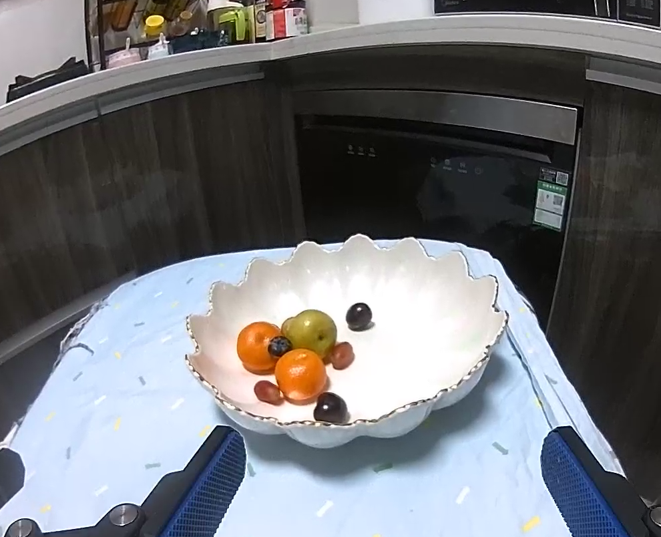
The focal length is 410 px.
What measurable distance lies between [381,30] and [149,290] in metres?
0.518

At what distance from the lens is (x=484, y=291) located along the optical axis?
358 millimetres

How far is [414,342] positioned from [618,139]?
34.5 centimetres

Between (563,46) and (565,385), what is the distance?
37.4 cm

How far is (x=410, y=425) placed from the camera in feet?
0.822

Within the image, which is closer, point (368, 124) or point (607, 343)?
point (607, 343)

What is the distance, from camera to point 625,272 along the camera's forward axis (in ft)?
1.398

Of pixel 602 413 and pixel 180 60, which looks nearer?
pixel 602 413

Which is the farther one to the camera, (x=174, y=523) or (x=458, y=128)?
(x=458, y=128)

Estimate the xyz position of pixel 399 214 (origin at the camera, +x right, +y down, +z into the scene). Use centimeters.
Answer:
(12.1, -9.8, 71.7)

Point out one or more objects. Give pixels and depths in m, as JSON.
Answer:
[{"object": "green-yellow round fruit", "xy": [309, 332], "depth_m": 0.364}, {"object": "small blueberry", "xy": [279, 346], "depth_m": 0.358}]

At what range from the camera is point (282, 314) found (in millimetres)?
454

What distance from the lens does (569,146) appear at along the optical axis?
1.427 ft

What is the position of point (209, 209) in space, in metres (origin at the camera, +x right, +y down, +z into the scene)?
(-0.255, -0.127, 0.829)

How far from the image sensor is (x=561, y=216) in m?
0.479

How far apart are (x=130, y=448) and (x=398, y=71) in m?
0.621

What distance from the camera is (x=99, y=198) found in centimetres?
65.5

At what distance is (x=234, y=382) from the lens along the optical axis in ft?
1.145
